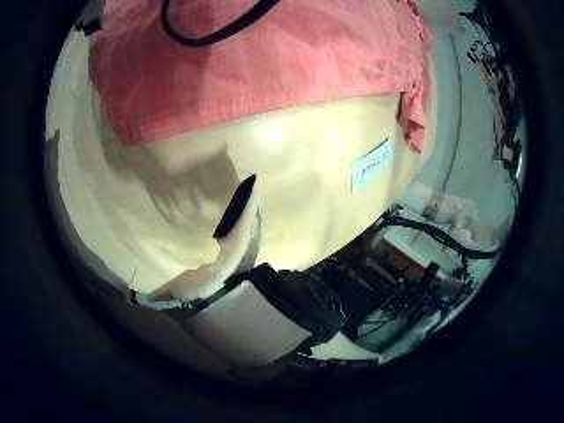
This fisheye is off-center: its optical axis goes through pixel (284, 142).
Give the depth of pixel (247, 48) relative to the camera. Roughly is fine. 64 millimeters or so.
Which is closer to the camera if you compare pixel (293, 164) and pixel (226, 99)? The closer one is pixel (226, 99).
Which one is closer up, pixel (332, 230) or pixel (316, 171)? That would be pixel (316, 171).
Is pixel (214, 147) at less than 100 millimeters from the camera? Yes or no? yes
